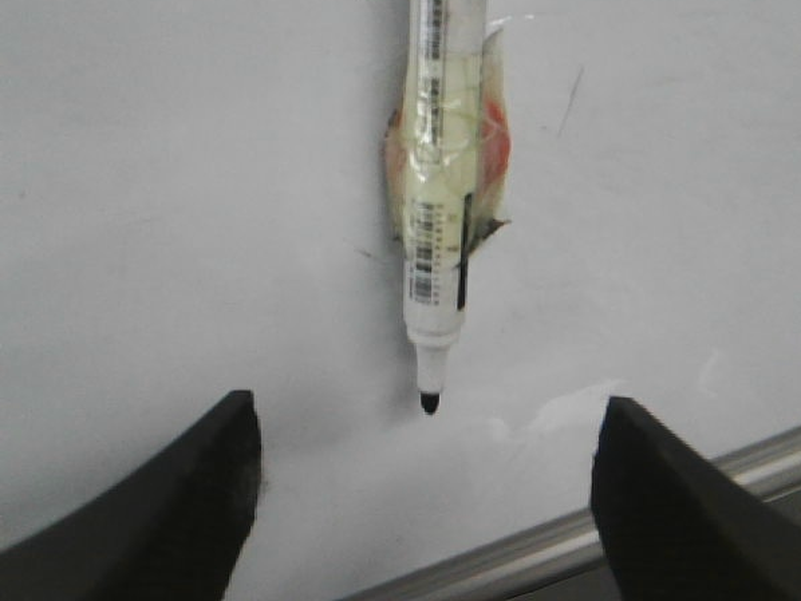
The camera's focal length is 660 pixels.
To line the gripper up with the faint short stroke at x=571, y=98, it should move one inch right and two inches up.
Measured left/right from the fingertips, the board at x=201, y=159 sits two inches left.
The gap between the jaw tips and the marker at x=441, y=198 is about two inches.
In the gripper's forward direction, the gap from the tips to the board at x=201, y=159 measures two inches.
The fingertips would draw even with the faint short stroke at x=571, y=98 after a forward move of three inches.
